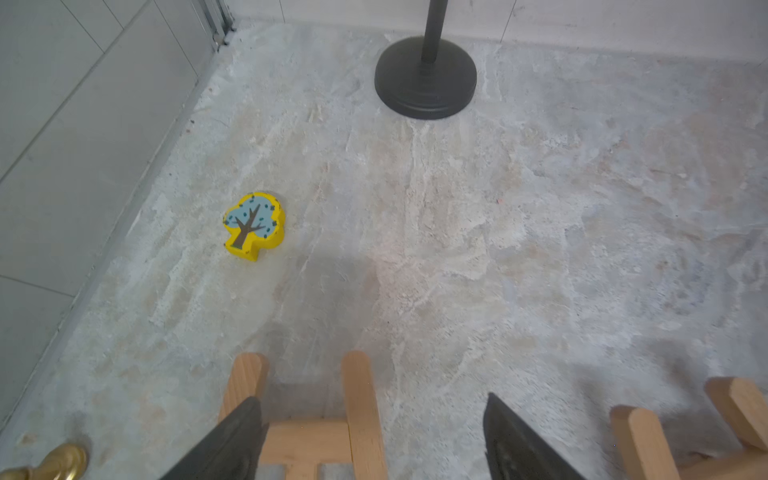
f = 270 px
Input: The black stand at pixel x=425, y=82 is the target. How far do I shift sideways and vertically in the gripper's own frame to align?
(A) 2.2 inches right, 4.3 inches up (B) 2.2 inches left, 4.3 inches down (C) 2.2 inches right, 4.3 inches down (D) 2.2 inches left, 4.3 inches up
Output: (A) 2.2 inches right, 4.3 inches up
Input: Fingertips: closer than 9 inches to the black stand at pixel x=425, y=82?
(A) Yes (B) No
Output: (B) No
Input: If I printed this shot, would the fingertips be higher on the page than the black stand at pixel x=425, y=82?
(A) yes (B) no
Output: (B) no
